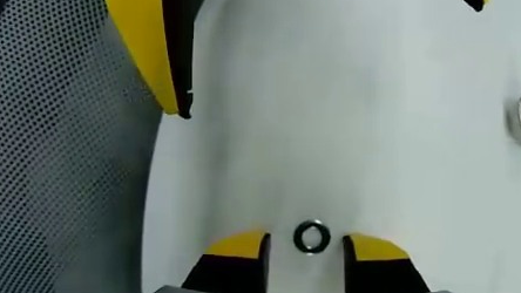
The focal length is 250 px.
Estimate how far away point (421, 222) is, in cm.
11.9
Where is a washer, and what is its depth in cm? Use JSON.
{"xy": [311, 237], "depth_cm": 12.1}
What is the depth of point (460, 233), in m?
0.115
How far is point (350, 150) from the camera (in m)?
0.131
